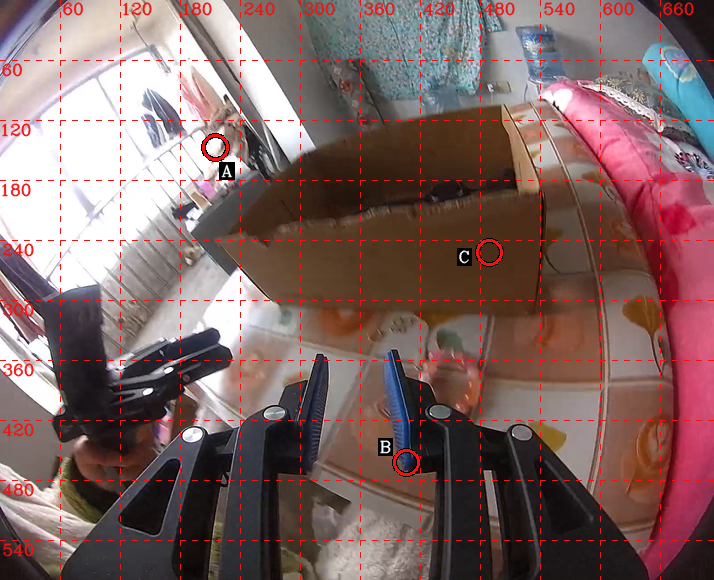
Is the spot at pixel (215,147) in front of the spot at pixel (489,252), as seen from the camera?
no
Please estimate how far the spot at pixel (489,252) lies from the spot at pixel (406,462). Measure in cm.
13.3 centimeters
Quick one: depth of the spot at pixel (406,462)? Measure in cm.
6.8 centimeters
